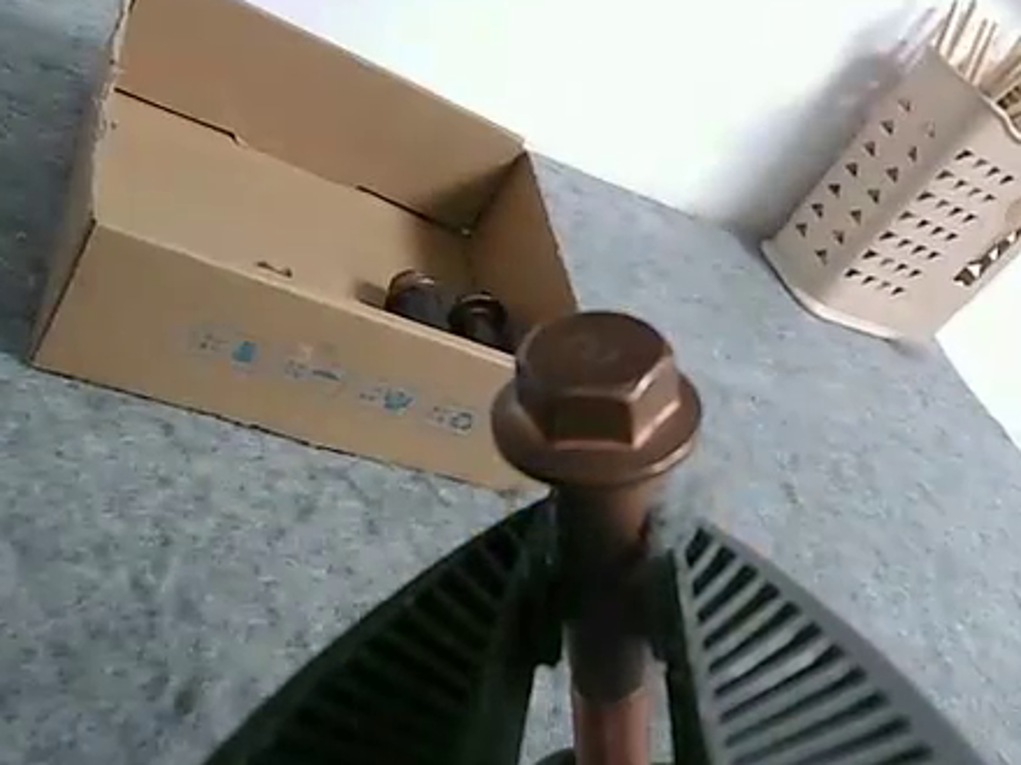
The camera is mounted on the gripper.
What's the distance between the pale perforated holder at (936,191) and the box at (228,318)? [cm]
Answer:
Roughly 46.5cm.
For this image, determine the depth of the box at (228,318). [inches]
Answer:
10.5in or so.
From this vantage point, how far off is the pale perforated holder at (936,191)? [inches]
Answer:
Somewhere near 24.4in.
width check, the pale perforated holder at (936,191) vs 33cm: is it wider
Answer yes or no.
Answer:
No
